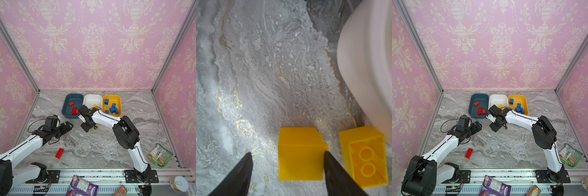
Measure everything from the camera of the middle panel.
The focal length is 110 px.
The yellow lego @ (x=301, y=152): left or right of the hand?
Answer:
right
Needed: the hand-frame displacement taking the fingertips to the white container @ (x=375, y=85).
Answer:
right by 4.1cm; up by 6.9cm; back by 1.5cm
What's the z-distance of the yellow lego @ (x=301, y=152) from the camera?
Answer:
9.0cm
